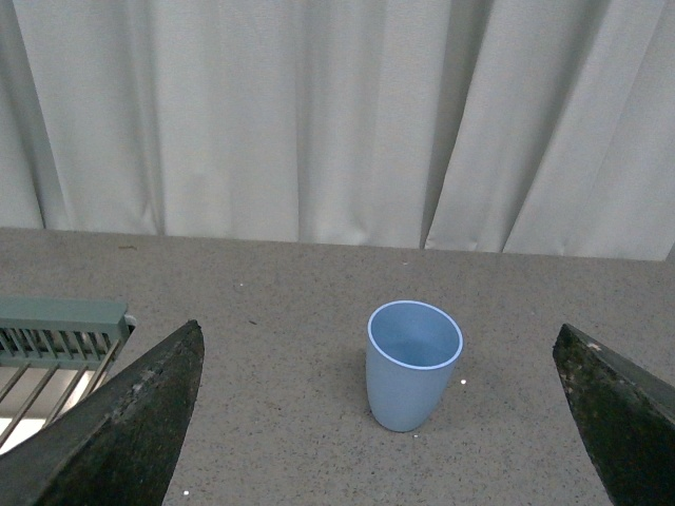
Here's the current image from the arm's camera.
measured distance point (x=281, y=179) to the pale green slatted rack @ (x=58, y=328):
32 centimetres
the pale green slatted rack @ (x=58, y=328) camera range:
47 centimetres
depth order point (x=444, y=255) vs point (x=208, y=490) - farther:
Point (x=444, y=255)
